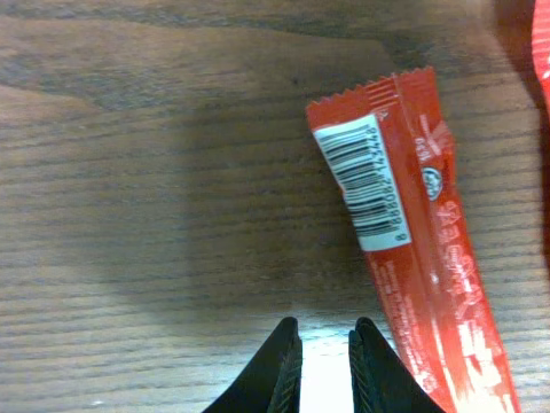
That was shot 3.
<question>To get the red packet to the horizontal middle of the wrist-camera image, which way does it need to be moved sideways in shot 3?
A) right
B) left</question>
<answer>B</answer>
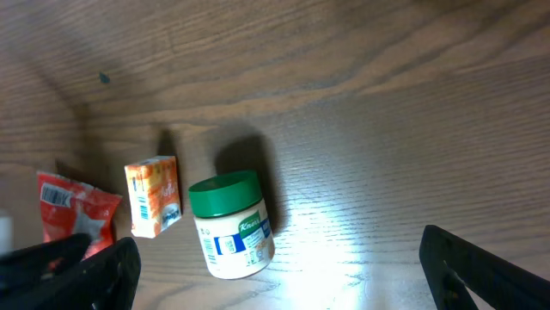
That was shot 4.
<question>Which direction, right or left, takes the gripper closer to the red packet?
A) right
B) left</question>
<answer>B</answer>
